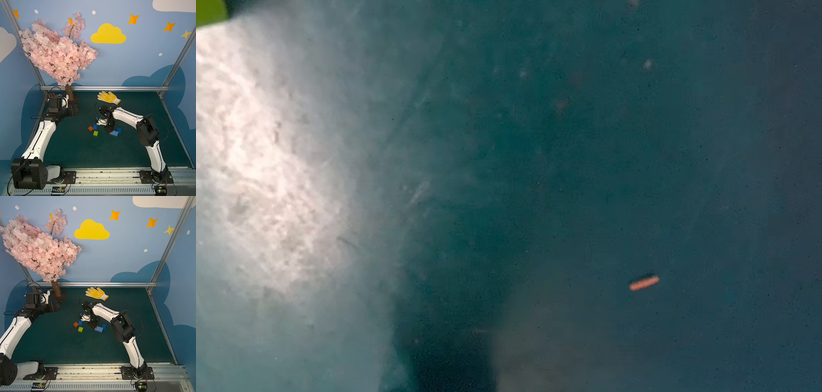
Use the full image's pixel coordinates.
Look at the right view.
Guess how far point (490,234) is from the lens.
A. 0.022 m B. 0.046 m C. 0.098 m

C. 0.098 m

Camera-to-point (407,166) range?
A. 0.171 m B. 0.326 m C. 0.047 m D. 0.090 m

D. 0.090 m

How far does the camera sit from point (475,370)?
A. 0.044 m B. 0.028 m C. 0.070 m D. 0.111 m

D. 0.111 m

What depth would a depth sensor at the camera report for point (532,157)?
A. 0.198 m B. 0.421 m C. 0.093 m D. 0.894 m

C. 0.093 m

